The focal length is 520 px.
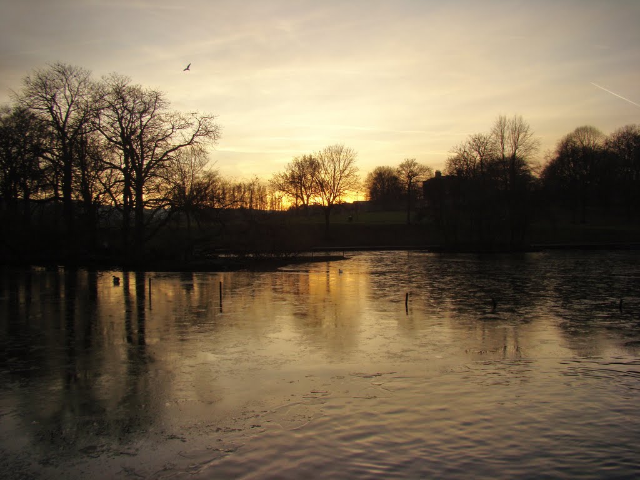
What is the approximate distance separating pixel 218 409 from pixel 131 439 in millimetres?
1747

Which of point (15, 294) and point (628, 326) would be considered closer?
point (628, 326)

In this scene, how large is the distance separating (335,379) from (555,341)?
712 centimetres

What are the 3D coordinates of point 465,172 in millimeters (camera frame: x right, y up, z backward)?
(20578, 9474, -73250)

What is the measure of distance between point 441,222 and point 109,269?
126 ft

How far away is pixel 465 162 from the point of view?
241ft

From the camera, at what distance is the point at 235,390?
35.8 ft

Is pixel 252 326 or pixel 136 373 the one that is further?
pixel 252 326

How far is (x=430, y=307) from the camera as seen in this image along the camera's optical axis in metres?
21.0

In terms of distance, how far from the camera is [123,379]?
1166 cm

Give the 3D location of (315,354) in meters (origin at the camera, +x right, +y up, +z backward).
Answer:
(-0.12, -3.03, -13.80)

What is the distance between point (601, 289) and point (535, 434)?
19846mm

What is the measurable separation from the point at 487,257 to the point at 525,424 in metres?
44.1

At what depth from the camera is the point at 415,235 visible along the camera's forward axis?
75.1m

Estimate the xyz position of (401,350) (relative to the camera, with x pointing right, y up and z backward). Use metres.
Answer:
(2.18, -2.97, -13.91)

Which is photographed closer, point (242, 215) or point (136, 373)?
point (136, 373)

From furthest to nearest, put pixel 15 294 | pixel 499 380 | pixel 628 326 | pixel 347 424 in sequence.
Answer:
1. pixel 15 294
2. pixel 628 326
3. pixel 499 380
4. pixel 347 424

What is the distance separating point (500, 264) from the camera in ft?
140

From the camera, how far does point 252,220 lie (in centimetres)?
4753

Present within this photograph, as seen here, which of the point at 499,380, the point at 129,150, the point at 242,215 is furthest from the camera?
the point at 242,215

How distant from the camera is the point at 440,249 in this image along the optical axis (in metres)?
59.2

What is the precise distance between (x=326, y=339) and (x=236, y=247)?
103 ft

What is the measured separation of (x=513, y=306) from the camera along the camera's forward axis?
68.7ft
